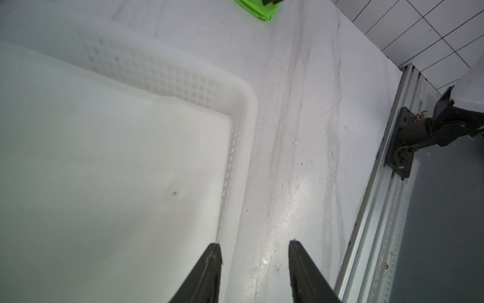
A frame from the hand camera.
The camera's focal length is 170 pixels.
Q1. Give me the side offset to the white basket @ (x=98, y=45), measured from the fingertips. I need it in centimeters.
A1. left by 17.5 cm

Q2. Moving forward 24 cm along where it's aimed, does the hand stay short of the white basket?
A2. no

